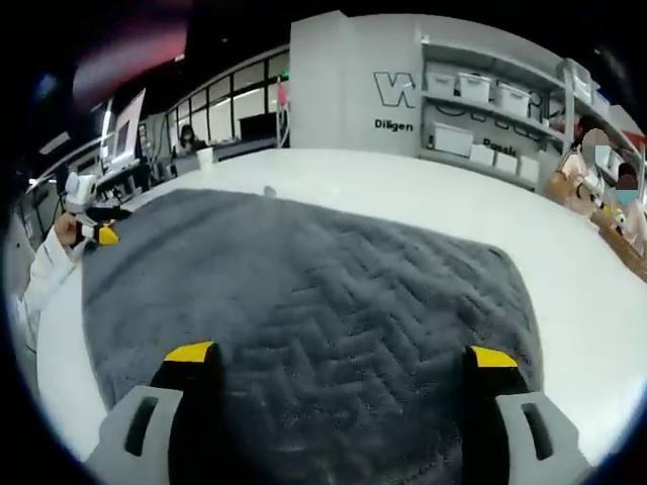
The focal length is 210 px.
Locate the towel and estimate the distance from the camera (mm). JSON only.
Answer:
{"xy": [303, 293], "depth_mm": 153}

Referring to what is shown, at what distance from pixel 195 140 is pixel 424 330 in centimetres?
364.5

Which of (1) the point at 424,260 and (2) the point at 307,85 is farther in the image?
(2) the point at 307,85

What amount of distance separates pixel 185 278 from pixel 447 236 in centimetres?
27.7

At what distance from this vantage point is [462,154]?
1663mm

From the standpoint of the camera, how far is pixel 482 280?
0.15 metres

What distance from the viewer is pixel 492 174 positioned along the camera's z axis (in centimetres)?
167.2

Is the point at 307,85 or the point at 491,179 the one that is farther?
the point at 307,85

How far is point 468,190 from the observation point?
1.408ft

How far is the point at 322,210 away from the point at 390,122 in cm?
247.3

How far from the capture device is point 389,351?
0.371 ft

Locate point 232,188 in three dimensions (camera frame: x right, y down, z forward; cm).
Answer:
(-22.0, -13.6, 40.7)

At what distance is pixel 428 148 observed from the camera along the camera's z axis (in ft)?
6.04

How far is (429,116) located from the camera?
189.0 cm

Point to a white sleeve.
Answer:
(45, 268)

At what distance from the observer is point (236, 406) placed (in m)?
0.08

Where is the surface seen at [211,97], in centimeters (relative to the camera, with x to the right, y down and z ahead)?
(-294.3, -370.0, 347.7)

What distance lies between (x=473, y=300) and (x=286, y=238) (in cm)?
18.3

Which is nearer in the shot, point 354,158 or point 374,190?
point 374,190
